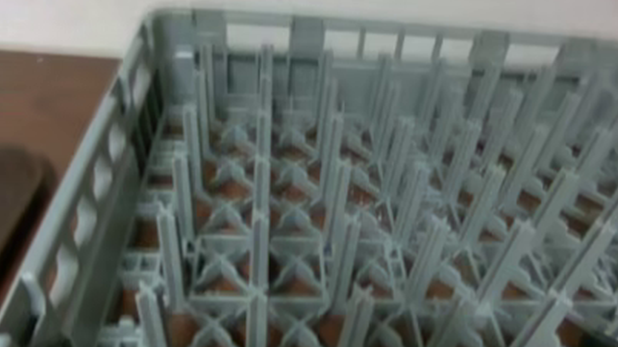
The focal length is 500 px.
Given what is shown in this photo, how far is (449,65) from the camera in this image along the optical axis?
520mm

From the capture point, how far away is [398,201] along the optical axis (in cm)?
41.9

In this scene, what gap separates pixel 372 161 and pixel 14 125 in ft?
1.109

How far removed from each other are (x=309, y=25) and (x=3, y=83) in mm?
325

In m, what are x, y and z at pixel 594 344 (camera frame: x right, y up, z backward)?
(0.051, -0.031, -0.087)

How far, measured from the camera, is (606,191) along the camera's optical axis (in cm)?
45.5

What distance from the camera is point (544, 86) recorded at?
51.6cm

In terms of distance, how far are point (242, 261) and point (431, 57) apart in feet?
0.968

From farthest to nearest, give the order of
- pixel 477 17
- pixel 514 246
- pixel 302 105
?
pixel 477 17 → pixel 302 105 → pixel 514 246

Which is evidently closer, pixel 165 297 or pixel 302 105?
pixel 165 297

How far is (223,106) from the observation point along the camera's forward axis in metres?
0.500

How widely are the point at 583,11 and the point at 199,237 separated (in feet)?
1.632

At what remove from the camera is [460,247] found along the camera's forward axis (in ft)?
1.261

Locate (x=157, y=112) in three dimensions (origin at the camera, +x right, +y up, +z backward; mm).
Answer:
(-141, 56, -469)

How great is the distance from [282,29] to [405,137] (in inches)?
7.52

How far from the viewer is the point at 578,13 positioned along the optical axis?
22.38 inches

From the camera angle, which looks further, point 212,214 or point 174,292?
point 212,214

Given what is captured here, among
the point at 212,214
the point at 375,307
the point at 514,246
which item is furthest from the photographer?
the point at 212,214

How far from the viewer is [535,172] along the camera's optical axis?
1.495 ft

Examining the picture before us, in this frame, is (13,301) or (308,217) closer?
(13,301)

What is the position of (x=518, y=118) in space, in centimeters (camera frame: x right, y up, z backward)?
(22.1, 5.7, -52.5)

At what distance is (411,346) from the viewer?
0.321 m

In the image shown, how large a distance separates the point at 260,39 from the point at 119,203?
23.7cm
